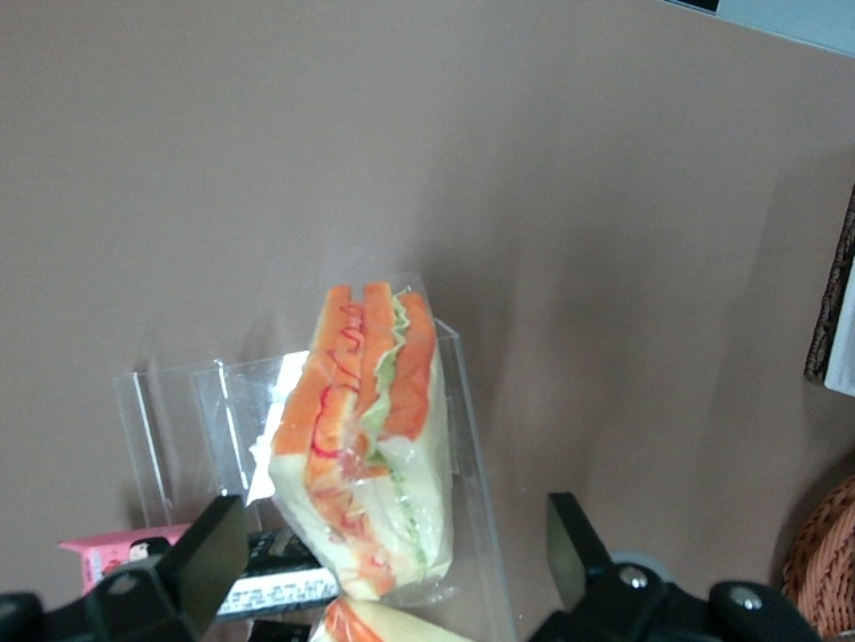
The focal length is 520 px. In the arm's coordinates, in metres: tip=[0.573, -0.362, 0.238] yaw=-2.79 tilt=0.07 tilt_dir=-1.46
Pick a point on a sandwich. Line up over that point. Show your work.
Sandwich: at (360, 430)
Spot straight below the gripper: (402, 486)
Offset right in the image ≈ -0.012 m
Offset up in the image ≈ 0.018 m
Image right, in the arm's axes = (cos(yaw), sin(yaw)) = (cos(-2.79), sin(-2.79)) = (-0.939, -0.344)
Image up, in the arm's axes = (-sin(yaw), cos(yaw)) = (0.344, -0.939)
Move = offset right · image right + offset up · image up = -0.012 · (-0.939, -0.344) + 0.018 · (0.344, -0.939) = (0.017, -0.013) m
New position = tip + move = (0.573, -0.362) + (0.017, -0.013) = (0.590, -0.375) m
Length of the move = √(0.017² + (-0.013)²) = 0.021 m
Already lined up (within 0.02 m)? 0.021 ≥ 0.02, so no
